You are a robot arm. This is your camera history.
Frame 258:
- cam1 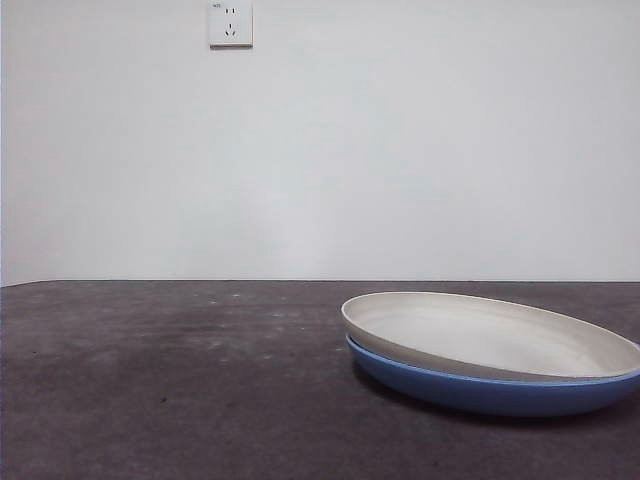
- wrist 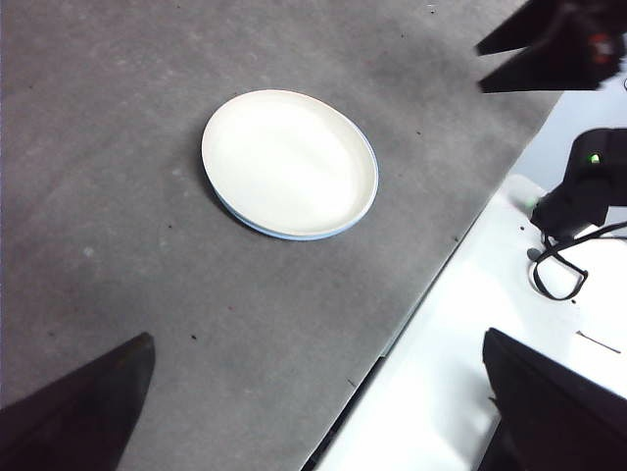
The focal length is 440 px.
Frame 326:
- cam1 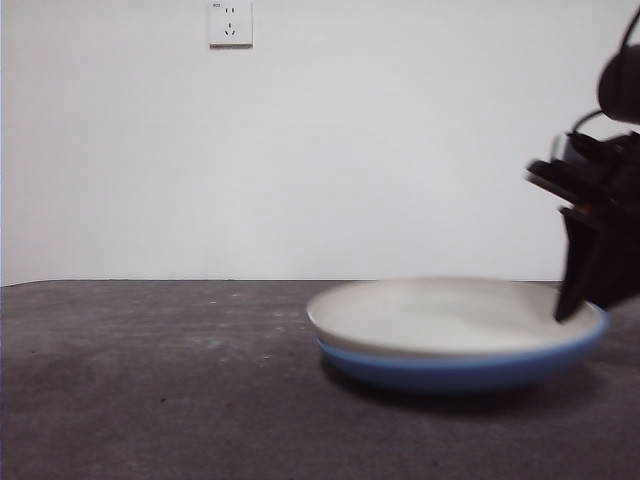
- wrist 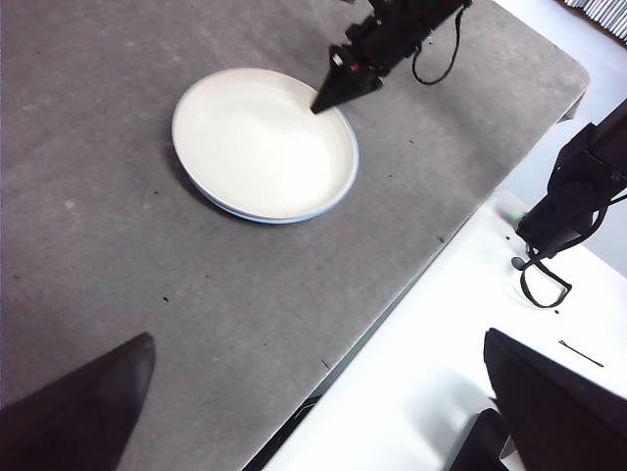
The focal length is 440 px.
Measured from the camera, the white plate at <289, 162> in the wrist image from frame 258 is 53.9 centimeters away.
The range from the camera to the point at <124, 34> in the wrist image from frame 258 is 58.6 centimeters.
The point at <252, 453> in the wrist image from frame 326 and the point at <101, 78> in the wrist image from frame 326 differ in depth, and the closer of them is the point at <252, 453> in the wrist image from frame 326.
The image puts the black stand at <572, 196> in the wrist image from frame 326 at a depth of 49.0 centimeters.
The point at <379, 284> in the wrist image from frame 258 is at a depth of 49.9 centimeters.
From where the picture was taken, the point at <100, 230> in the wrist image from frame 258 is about 45.8 centimeters away.
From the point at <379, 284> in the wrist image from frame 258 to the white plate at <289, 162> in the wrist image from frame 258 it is 18.1 centimeters.
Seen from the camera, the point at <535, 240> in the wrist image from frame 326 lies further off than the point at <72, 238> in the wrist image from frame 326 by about 14.1 centimeters.
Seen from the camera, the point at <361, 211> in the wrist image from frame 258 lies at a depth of 50.9 centimeters.
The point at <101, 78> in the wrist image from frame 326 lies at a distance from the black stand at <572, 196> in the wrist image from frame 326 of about 55.9 centimeters.
